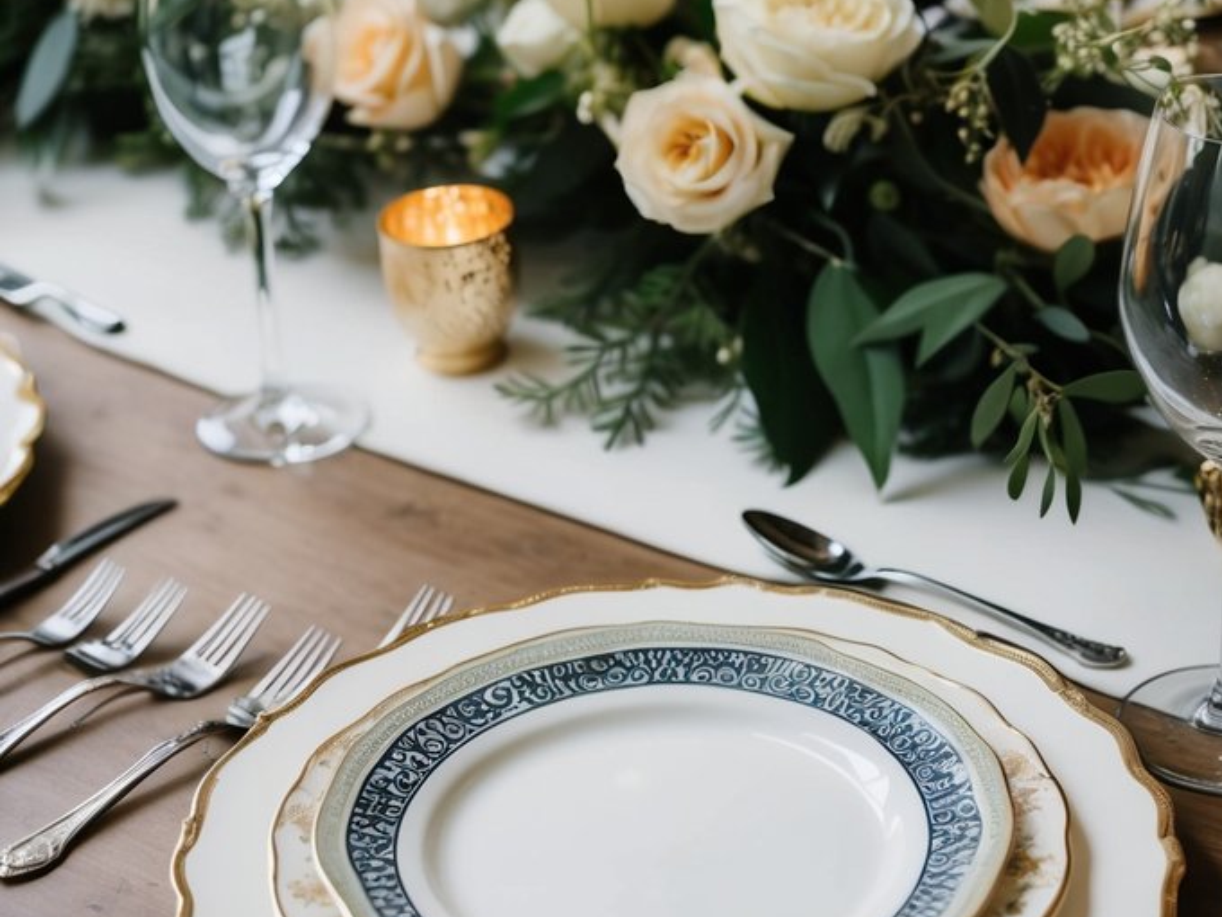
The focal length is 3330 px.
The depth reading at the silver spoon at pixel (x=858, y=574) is 49in.
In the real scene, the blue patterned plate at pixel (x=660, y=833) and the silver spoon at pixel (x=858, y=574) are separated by 8in, point to point.
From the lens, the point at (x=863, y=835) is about 42in away.
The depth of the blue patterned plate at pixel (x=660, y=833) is 42in.
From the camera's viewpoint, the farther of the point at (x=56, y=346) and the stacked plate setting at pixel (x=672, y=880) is the point at (x=56, y=346).
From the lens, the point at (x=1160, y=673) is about 47in away.
